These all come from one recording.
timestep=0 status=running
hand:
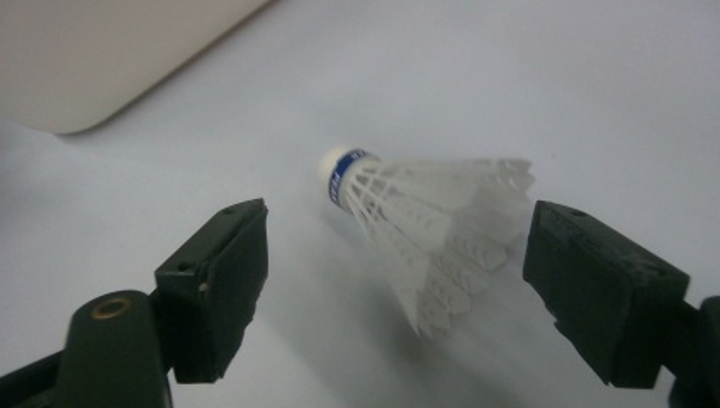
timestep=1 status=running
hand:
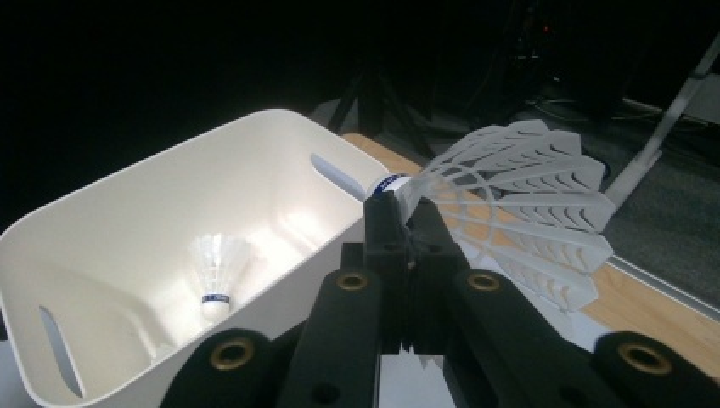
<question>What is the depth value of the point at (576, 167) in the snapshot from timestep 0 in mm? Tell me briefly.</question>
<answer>Depth: 165 millimetres.</answer>
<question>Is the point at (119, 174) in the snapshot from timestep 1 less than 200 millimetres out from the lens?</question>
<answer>no</answer>
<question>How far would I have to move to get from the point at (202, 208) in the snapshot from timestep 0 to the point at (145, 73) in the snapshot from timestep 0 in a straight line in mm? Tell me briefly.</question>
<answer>83 millimetres</answer>
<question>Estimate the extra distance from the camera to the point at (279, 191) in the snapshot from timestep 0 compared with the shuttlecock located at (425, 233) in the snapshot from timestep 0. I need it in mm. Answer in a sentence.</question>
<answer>Depth difference is 74 millimetres.</answer>
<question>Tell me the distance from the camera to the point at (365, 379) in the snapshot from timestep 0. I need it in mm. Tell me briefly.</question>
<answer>Depth: 136 millimetres.</answer>
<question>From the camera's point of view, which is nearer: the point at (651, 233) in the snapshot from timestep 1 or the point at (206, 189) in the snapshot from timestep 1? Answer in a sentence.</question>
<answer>The point at (206, 189) in the snapshot from timestep 1 is the nearer one.</answer>
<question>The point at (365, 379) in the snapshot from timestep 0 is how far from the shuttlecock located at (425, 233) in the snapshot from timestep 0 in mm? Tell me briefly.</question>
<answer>Estimated: 69 millimetres.</answer>
